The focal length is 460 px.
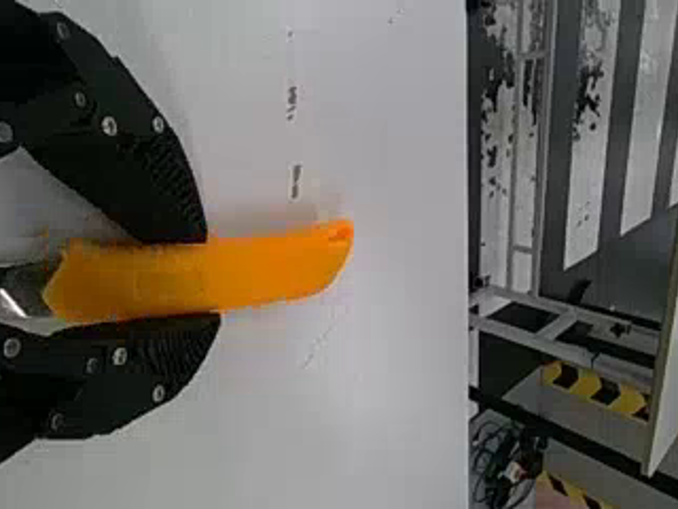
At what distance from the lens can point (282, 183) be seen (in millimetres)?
209

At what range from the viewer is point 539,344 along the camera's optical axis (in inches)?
49.97

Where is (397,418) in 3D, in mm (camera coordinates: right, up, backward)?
(38, -105, -293)

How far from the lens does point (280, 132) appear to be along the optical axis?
0.204 m

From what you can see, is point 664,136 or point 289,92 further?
point 664,136

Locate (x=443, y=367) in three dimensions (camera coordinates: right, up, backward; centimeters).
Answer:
(7.3, -7.8, -31.5)

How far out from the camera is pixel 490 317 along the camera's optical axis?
1766mm

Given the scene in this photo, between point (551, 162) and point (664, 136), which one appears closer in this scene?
point (551, 162)

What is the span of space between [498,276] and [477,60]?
2.582 feet

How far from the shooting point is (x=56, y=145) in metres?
0.134

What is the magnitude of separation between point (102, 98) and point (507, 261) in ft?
5.711

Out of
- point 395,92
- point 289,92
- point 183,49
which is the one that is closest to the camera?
point 183,49

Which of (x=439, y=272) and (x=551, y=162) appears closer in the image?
(x=439, y=272)

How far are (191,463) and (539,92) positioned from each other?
1.790 metres

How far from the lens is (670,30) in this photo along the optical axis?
2383 millimetres

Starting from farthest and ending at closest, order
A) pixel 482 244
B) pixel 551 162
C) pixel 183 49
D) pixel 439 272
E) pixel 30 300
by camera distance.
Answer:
pixel 551 162, pixel 482 244, pixel 439 272, pixel 183 49, pixel 30 300

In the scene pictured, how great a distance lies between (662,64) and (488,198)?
5.535ft

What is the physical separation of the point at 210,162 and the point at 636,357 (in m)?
2.185

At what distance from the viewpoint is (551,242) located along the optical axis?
6.272 feet

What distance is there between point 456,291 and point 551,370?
2.176 meters

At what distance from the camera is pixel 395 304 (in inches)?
10.70

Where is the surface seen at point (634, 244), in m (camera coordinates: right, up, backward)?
(1.709, 0.055, -2.555)

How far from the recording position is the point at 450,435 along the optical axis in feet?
1.104
